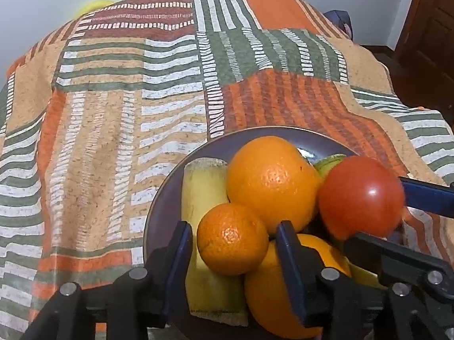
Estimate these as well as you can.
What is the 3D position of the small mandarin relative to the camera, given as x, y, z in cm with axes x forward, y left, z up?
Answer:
(10.9, 0.1, -3.4)
